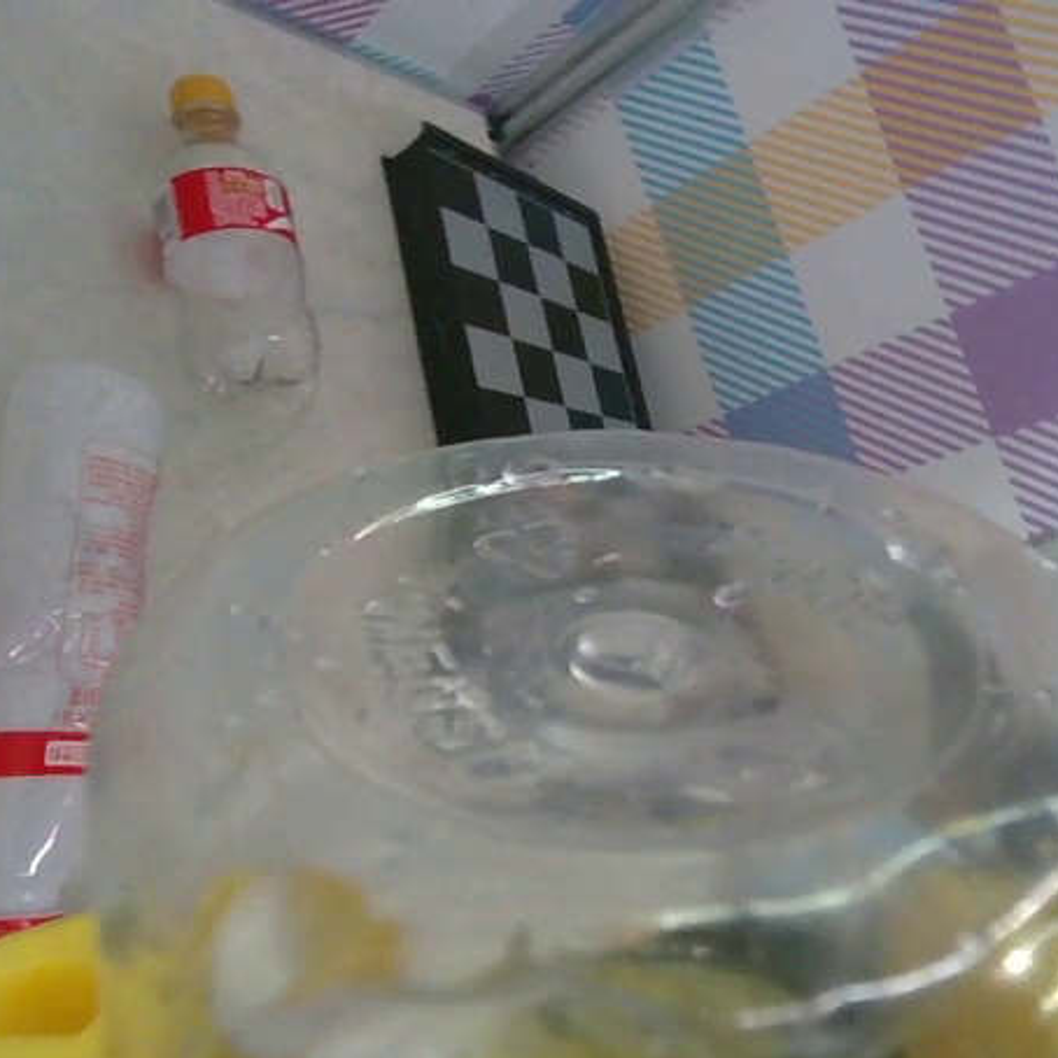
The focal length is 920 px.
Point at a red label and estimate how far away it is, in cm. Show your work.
Position in the image: (208, 199)
Edge pixels: (162, 209), (288, 202)
Apparent span = sqrt((288 - 162)^2 + (209 - 202)^2) = 126 px
Real span: about 5.4 cm
Depth = focal length * real span / apparent span = 920 * 5.4 / 126 = 39.4 cm
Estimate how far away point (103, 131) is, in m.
0.429
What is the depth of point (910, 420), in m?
0.620
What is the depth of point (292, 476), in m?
0.457
